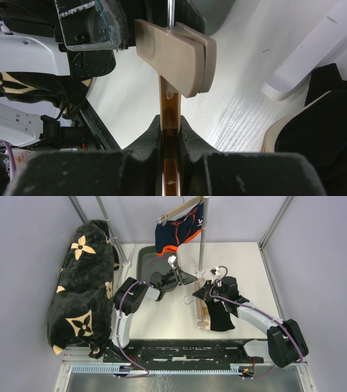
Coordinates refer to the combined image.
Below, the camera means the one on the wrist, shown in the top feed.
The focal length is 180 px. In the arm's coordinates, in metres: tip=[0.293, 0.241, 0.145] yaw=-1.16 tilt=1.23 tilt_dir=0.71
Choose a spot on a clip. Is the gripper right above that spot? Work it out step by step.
Clip: pixel (176, 61)
Going straight down, the gripper lands at: (231, 127)
Gap right in the image: about 0.055 m (as if seen from straight overhead; perspective puts the point's pixel left of the landing spot)
Gap up in the image: about 0.012 m
Image right, in the arm's axes = (cos(yaw), sin(yaw)) = (cos(-1.16), sin(-1.16)) = (0.399, -0.917)
Image up, in the arm's axes = (-sin(yaw), cos(yaw)) = (0.917, 0.399)
Move = gap right * image right + gap up * image up = 0.055 * (0.399, -0.917) + 0.012 * (0.917, 0.399) = (0.033, -0.046) m
Target = tip + move = (0.293, 0.241) + (0.033, -0.046) = (0.326, 0.195) m
Distance to move = sqrt(0.033^2 + (-0.046)^2) = 0.057 m
Lined up (within 0.02 m)? 0.057 >= 0.02, so no
